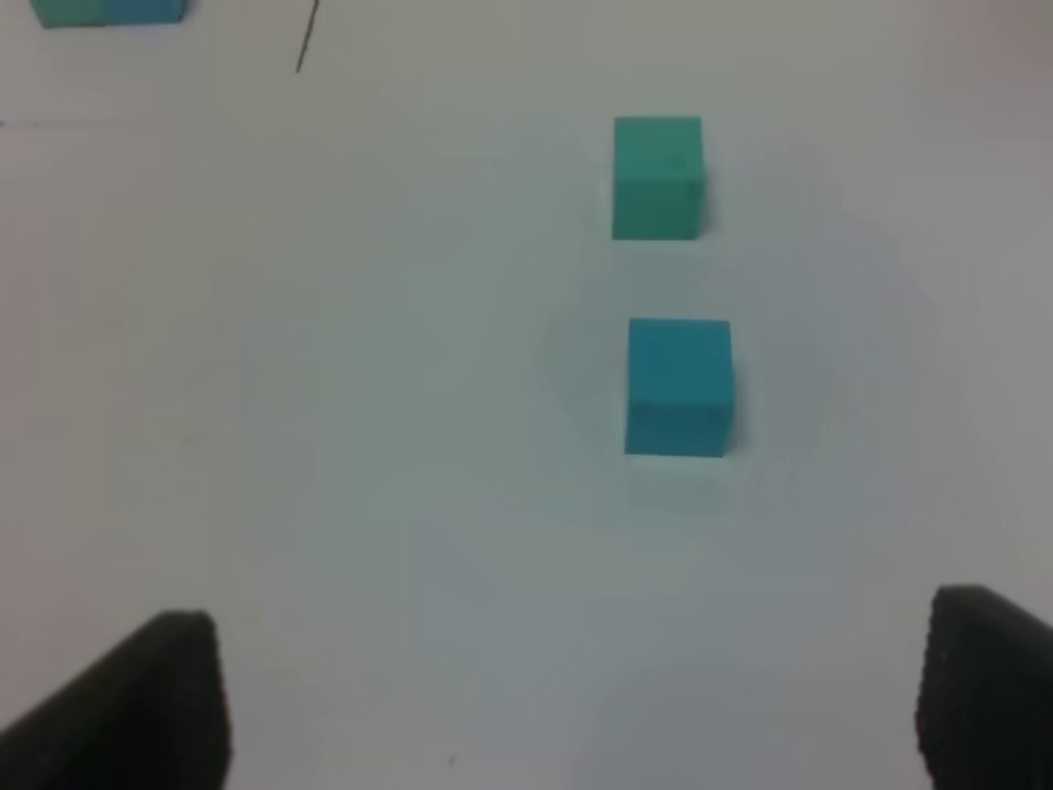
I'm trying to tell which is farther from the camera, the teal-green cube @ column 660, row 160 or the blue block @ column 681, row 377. teal-green cube
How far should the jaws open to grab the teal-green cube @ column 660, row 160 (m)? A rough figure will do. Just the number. 0.04
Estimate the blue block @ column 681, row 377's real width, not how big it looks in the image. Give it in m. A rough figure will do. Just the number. 0.04
